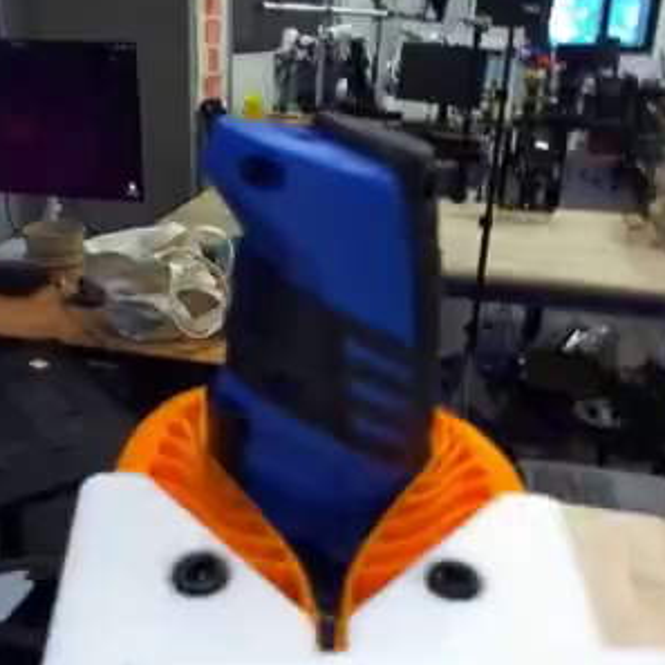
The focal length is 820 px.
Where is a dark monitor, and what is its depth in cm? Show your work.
Location: (21, 101)
Edge pixels: (22, 191), (24, 41)
Size in pixels = sqrt((24 - 22)**2 + (191 - 41)**2) = 150 px
Physical size ~ 31.8 cm
Depth = focal length * physical size / size in pixels = 820 * 31.8 / 150 = 173.8 cm
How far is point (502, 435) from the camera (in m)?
2.455
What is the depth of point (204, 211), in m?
2.295
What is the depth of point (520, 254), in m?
2.199
